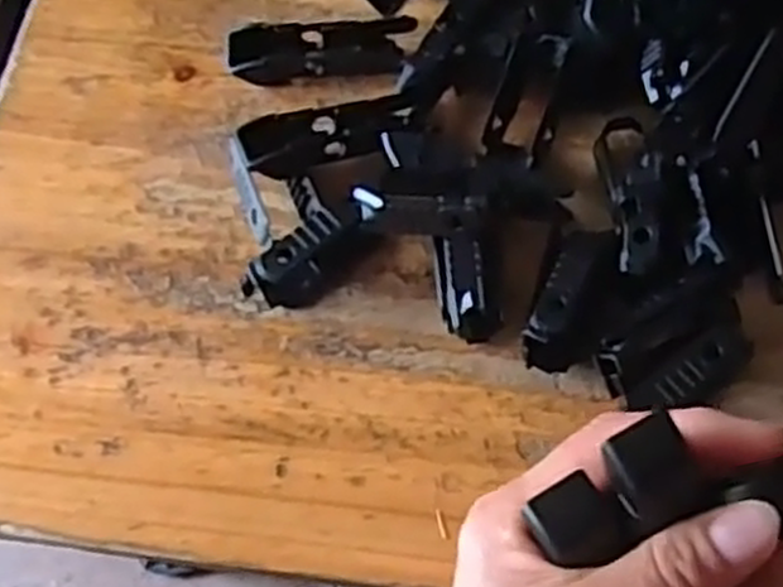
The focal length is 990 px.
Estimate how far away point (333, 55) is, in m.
0.352
